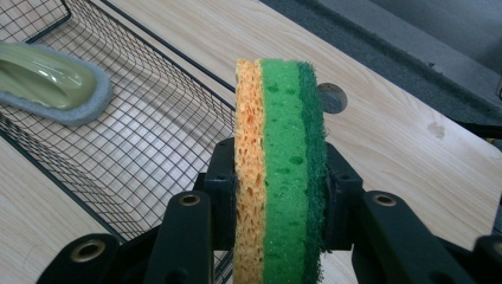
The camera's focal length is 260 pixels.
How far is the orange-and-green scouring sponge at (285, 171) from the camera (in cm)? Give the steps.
True size ≈ 2.7 cm
Edge pixels: (235, 171), (324, 172)
Size in pixels = √((324 − 235)² + (172 − 171)²) = 89 px
Distance = focal length × true size / size in pixels = 260 × 2.7 / 89 = 7.9 cm
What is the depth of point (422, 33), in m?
1.251
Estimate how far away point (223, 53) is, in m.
0.360
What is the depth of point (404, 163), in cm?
32.8
